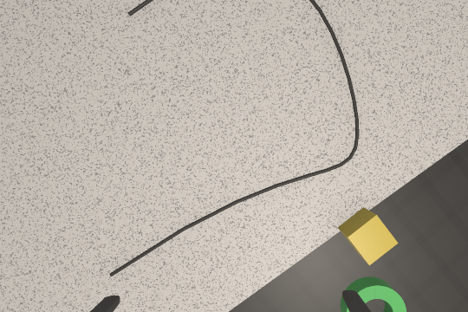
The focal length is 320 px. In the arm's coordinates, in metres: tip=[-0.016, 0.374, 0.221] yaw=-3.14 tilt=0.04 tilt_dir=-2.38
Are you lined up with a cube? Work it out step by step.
Cube: at (367, 235)
Where the gripper would land: (241, 209)
Gap right in the image ≈ 0.109 m
Gap up in the image ≈ -0.018 m
Image right, in the arm's axes = (cos(yaw), sin(yaw)) = (cos(-3.14), sin(-3.14)) = (-1.000, -0.002)
Image up, in the arm's axes = (-sin(yaw), cos(yaw)) = (0.002, -1.000)
Move = gap right × image right + gap up × image up = 0.109 × (-1.000, -0.002) + (-0.018) × (0.002, -1.000) = (-0.109, 0.018) m
Goal = tip + move = (-0.016, 0.374) + (-0.109, 0.018) = (-0.125, 0.392) m
Length of the move = √((-0.109)² + 0.018²) = 0.110 m
Lined up (within 0.02 m)? 0.110 ≥ 0.02, so no
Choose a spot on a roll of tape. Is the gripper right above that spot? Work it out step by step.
Roll of tape: at (376, 291)
Where the gripper would land: (241, 209)
Gap right in the image ≈ 0.123 m
Gap up in the image ≈ -0.076 m
Image right, in the arm's axes = (cos(yaw), sin(yaw)) = (cos(-3.14), sin(-3.14)) = (-1.000, -0.002)
Image up, in the arm's axes = (-sin(yaw), cos(yaw)) = (0.002, -1.000)
Move = gap right × image right + gap up × image up = 0.123 × (-1.000, -0.002) + (-0.076) × (0.002, -1.000) = (-0.123, 0.076) m
Goal = tip + move = (-0.016, 0.374) + (-0.123, 0.076) = (-0.139, 0.450) m
Length of the move = √((-0.123)² + 0.076²) = 0.145 m
Lined up (within 0.02 m)? 0.145 ≥ 0.02, so no
